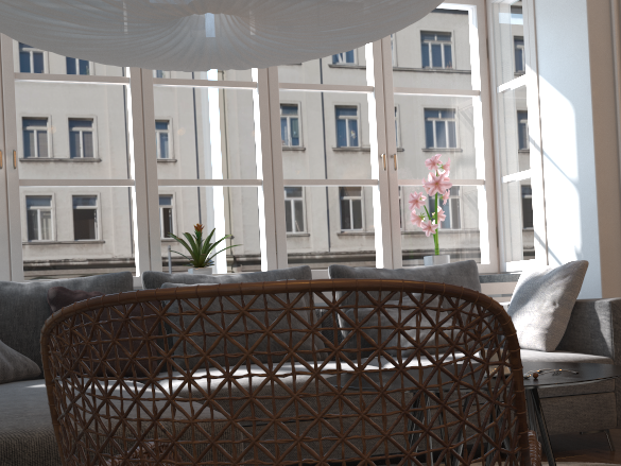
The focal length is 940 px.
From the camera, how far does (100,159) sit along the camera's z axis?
58.7 meters

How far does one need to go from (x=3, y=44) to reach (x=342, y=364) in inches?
93.3

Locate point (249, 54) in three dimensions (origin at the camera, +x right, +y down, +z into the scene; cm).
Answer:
(-18, -53, 287)

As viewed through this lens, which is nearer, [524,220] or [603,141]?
[603,141]

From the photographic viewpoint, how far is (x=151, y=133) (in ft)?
16.2

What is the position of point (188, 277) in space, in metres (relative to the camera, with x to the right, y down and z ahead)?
(-0.57, 0.21, 4.35)

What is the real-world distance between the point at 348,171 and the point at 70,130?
17645 mm

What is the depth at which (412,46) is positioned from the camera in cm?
5533

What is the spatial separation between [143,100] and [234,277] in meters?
1.14

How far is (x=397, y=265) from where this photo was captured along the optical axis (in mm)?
5341

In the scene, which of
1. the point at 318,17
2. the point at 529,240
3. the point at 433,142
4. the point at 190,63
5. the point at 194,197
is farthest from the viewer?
the point at 194,197

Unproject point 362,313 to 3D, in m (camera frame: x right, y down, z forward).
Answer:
(0.24, 0.38, 4.37)

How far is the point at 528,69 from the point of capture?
207 inches

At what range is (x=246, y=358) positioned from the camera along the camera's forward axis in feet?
3.85

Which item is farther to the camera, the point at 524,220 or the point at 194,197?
the point at 194,197

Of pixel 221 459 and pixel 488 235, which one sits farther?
pixel 488 235

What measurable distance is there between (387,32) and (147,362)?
178cm

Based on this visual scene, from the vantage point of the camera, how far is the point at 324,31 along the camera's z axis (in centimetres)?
265

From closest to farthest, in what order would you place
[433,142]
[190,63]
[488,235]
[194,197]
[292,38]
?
1. [292,38]
2. [190,63]
3. [488,235]
4. [433,142]
5. [194,197]

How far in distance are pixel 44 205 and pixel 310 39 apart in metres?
58.1

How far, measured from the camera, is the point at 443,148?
5462cm

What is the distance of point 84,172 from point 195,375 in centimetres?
5678

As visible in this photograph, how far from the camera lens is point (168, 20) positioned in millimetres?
2544
